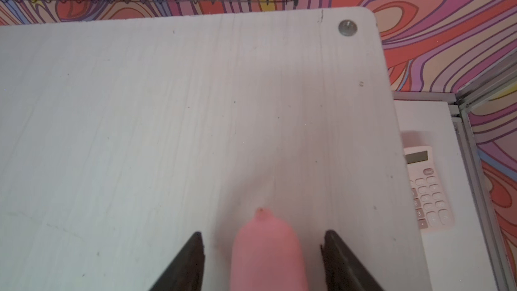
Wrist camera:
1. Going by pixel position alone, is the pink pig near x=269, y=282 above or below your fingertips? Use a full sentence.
In the photo, the pink pig near x=269, y=282 is below the fingertips.
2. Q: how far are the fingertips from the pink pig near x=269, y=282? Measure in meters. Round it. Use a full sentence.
Measured at the fingertips, my distance to the pink pig near x=269, y=282 is 0.02 meters.
